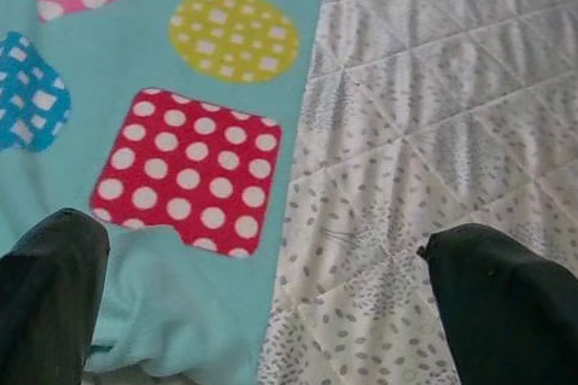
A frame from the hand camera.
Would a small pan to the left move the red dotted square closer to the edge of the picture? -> no
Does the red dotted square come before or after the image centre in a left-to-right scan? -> before
